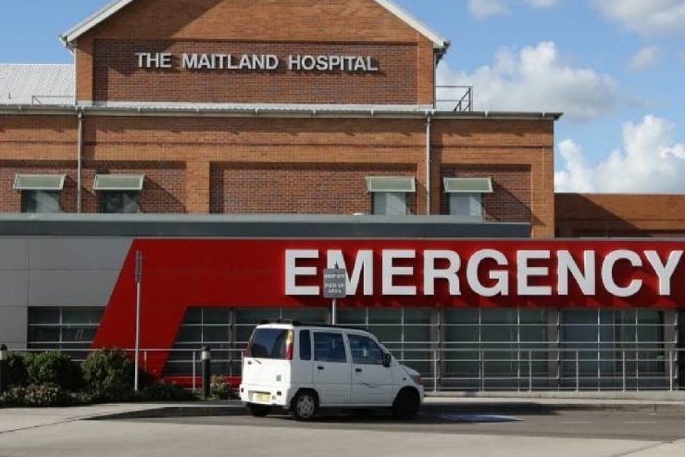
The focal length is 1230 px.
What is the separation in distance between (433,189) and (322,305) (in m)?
10.2

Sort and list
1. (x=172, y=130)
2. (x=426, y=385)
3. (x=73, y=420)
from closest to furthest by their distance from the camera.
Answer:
(x=73, y=420) < (x=426, y=385) < (x=172, y=130)

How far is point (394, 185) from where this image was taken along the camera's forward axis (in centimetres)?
3901

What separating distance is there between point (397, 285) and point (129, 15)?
1548 cm

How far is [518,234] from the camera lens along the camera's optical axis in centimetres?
3175

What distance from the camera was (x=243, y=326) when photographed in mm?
30092

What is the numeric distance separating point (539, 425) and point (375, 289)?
852 cm

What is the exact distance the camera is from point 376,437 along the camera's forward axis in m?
19.3

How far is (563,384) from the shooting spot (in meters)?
30.4

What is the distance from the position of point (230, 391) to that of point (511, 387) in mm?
7671

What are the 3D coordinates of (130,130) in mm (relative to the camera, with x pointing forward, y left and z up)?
(38848, 6702, 3096)

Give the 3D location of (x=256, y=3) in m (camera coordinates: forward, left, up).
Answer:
(40.78, 2.84, 7.46)

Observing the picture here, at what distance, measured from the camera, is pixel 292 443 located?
59.8 ft

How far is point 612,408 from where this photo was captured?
26.9 m

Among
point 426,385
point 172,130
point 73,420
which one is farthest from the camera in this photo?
point 172,130

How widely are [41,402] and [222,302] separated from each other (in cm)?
715

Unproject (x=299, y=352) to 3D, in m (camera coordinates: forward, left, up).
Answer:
(22.16, 0.77, -2.23)

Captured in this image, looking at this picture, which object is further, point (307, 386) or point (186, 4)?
point (186, 4)

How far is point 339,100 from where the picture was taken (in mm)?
40731

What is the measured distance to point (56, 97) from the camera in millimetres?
43224

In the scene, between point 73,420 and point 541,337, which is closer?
point 73,420

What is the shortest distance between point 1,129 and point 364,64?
11.9 m

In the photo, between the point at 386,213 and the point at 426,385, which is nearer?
the point at 426,385
